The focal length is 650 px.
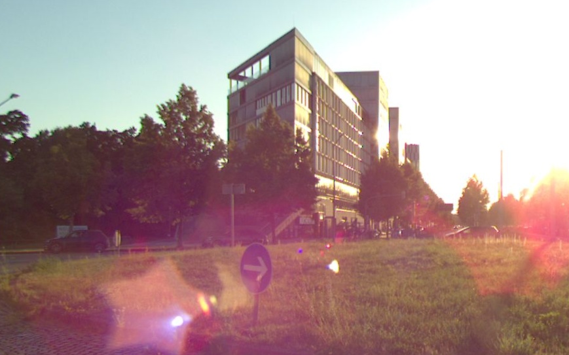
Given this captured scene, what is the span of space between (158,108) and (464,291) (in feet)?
165

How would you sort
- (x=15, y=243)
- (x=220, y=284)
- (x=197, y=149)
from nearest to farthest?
(x=220, y=284) < (x=197, y=149) < (x=15, y=243)

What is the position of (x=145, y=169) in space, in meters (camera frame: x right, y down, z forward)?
(-10.61, -0.53, 53.49)

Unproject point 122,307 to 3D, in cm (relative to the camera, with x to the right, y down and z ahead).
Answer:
(-220, 176, 941)

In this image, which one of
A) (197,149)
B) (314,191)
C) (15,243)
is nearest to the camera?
(197,149)

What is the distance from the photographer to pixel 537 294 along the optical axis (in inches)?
347

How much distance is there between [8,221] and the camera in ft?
212

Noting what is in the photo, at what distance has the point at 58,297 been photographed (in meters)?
11.4

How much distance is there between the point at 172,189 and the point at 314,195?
14.6 meters

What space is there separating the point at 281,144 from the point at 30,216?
31.2 meters

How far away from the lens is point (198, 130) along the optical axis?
6025 cm

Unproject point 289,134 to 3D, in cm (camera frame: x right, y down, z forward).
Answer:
(61, -384, 6088)

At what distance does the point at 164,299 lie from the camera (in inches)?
410

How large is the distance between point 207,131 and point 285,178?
8.25 m

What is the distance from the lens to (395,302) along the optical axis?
29.1 ft

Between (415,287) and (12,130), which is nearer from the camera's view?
(415,287)

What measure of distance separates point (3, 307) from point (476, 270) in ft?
29.9

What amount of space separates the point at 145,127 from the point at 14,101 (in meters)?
11.8

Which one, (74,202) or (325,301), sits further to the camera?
(74,202)

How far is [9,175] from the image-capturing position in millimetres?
82196

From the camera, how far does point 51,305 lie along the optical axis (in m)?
10.7

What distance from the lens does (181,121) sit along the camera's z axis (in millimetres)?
56248

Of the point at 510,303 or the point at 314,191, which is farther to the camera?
the point at 314,191
